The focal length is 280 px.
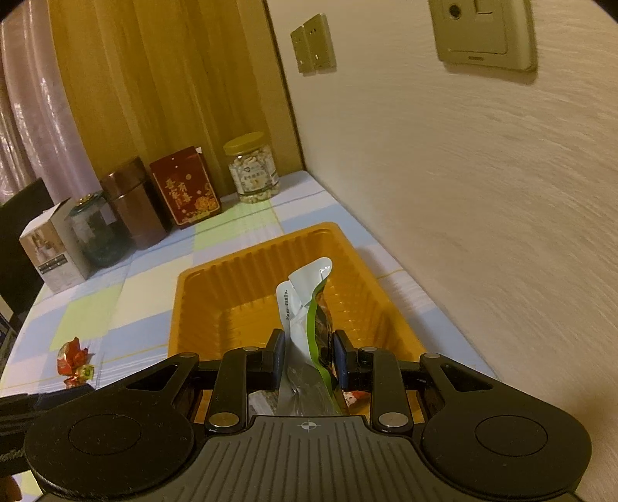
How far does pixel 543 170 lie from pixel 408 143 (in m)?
0.153

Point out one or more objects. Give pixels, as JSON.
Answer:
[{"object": "pale curtain", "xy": [27, 116]}]

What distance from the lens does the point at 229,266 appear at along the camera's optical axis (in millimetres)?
351

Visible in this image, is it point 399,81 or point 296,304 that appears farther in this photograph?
point 399,81

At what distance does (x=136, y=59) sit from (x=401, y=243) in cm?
65.8

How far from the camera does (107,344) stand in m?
0.371

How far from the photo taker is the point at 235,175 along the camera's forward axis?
0.583 metres

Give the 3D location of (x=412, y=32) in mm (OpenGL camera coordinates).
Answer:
(85, 189, -164)

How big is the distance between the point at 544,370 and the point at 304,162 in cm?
67.2

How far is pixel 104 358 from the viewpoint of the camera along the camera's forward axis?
0.347 m

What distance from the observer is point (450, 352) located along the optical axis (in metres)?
0.256

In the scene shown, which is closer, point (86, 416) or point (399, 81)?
point (86, 416)

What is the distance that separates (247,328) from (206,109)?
504 mm

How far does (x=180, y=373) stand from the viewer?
2.92 inches

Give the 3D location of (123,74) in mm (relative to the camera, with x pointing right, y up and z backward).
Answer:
(-408, 428, -435)

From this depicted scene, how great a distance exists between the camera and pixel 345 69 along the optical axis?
30.1cm

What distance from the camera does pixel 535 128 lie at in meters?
0.112

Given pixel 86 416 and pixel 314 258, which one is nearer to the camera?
pixel 86 416
